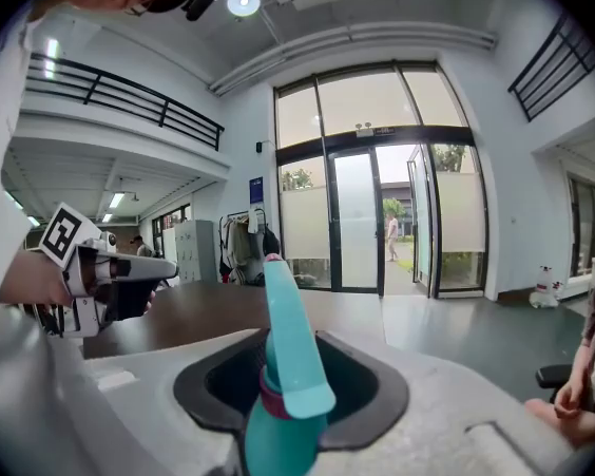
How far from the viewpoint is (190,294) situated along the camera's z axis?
709mm

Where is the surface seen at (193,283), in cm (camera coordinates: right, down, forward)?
(-71.6, 30.3, 95.5)

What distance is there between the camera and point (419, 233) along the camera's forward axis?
239.0 centimetres

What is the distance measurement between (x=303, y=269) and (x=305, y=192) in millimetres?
1358

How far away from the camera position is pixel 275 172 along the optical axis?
2835 mm

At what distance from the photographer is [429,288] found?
1924mm

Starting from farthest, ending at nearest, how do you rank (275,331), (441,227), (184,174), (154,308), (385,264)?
(184,174)
(385,264)
(441,227)
(154,308)
(275,331)

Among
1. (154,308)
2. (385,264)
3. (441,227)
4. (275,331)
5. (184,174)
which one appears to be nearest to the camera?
(275,331)

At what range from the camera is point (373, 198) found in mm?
2327

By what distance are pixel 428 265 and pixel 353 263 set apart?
1171 mm

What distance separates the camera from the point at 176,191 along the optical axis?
3611 mm

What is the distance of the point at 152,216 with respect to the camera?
4644 mm

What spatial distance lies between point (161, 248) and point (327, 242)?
5605 mm

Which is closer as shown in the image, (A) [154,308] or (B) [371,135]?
(A) [154,308]

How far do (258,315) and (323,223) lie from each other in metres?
2.260

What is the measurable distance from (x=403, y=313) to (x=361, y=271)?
922 mm

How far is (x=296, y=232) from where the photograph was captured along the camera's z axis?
9.255 feet

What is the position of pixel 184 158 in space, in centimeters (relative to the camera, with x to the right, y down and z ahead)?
(-178.7, -128.8, 210.7)

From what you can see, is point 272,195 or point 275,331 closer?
point 275,331

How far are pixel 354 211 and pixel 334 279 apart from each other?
113.8cm

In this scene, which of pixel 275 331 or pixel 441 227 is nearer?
pixel 275 331

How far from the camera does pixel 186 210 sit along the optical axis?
12.974 feet

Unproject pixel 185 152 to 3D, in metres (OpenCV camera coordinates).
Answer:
(-1.786, -1.403, 2.109)
